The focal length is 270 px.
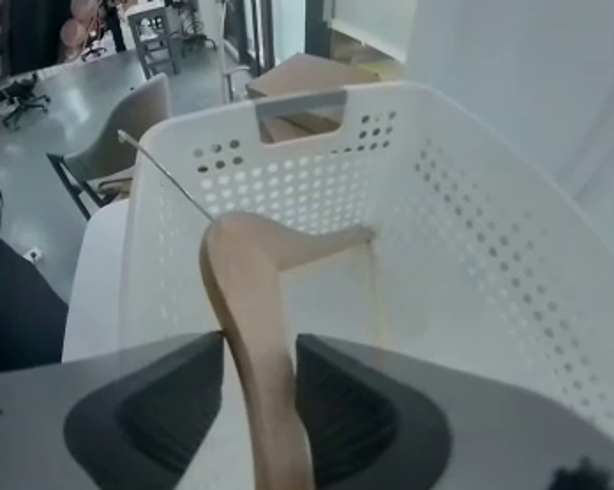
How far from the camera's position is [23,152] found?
155.6cm

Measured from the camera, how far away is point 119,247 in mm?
339

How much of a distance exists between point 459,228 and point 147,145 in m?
0.271

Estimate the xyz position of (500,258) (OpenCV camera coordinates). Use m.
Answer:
(0.161, 0.015, 0.205)

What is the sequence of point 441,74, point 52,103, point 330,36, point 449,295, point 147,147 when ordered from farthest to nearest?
point 52,103, point 330,36, point 441,74, point 449,295, point 147,147

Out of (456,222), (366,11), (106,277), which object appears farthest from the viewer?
(366,11)

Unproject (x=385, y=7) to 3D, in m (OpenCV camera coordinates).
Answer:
(0.336, -0.865, 0.759)

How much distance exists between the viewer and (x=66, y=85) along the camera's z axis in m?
2.158

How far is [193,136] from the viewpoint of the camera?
176mm

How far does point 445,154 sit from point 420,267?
0.129m

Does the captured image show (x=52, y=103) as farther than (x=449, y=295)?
Yes

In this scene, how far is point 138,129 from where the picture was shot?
67.8 centimetres

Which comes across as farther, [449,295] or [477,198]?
[449,295]

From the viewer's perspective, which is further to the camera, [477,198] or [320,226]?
[320,226]

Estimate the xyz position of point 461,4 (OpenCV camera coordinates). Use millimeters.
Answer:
(262, -356, 293)

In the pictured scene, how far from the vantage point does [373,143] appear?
0.257 meters

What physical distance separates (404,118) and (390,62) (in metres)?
1.076

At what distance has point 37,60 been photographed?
8.5 cm

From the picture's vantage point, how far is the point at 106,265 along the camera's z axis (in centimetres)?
32.2

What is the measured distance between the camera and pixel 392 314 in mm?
338

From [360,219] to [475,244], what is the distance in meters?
0.149

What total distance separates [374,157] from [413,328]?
0.206 meters

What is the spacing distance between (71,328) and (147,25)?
359.8 centimetres
